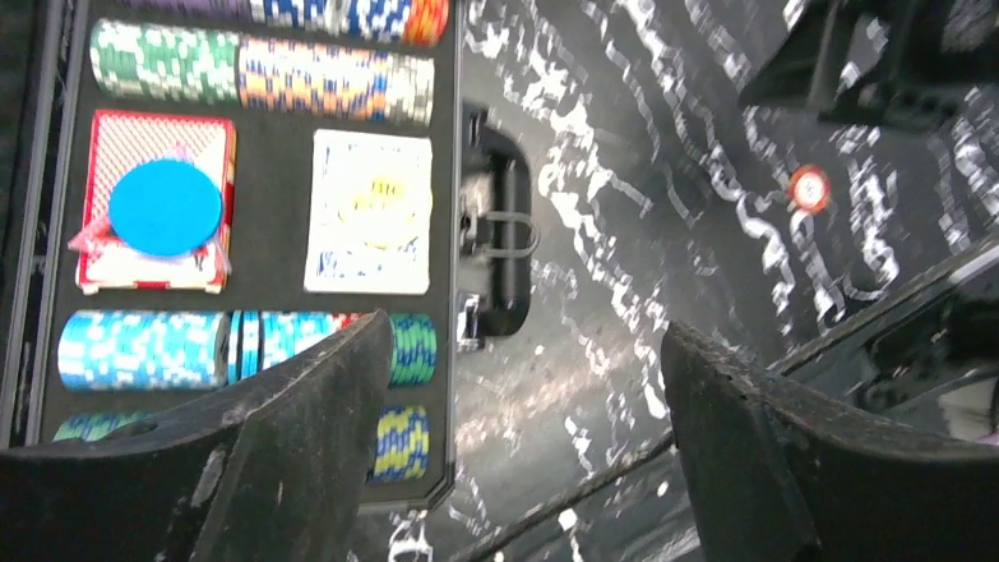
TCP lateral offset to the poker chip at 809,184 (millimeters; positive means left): -242
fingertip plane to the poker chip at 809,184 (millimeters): 271
